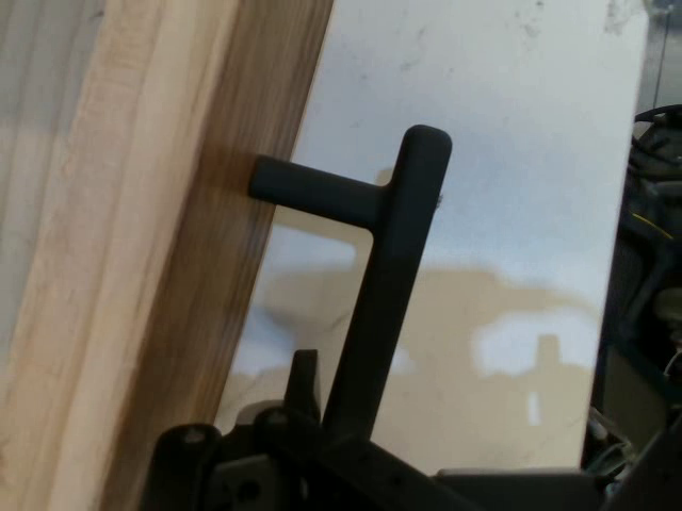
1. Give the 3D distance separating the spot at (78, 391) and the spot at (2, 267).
Approx. 0.172 m
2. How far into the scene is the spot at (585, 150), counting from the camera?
Approx. 0.251 m
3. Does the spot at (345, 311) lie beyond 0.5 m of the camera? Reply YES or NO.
NO
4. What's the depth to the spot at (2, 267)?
Approx. 0.266 m
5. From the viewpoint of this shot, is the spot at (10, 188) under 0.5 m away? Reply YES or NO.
YES
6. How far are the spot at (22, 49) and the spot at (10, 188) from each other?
Approx. 0.059 m
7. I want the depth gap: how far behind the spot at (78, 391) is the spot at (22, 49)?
Approx. 0.149 m
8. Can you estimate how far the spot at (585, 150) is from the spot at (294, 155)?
Approx. 0.114 m
